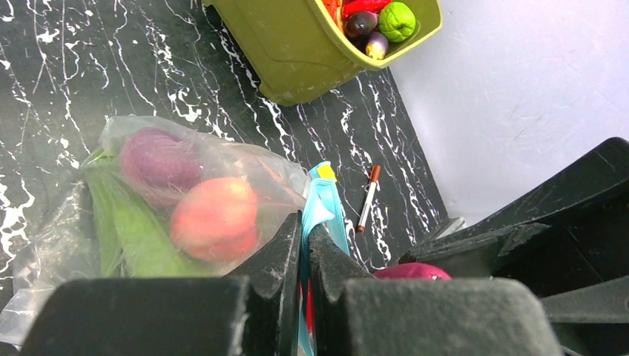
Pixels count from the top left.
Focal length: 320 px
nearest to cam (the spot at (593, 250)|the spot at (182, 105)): the spot at (593, 250)
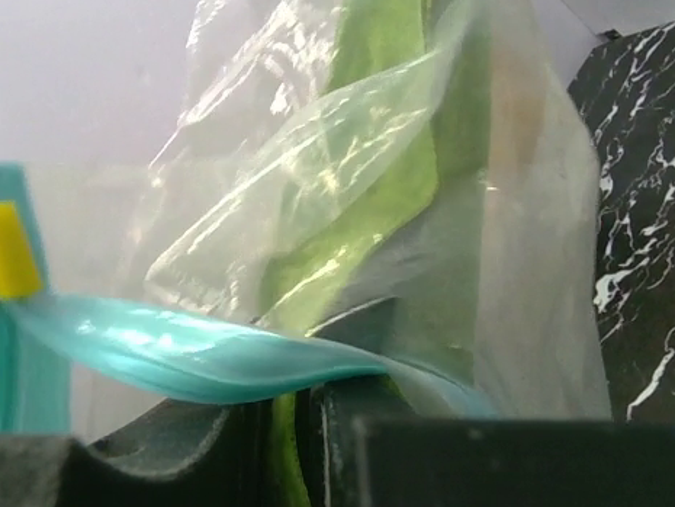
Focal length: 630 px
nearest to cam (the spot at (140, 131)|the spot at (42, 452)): the spot at (42, 452)
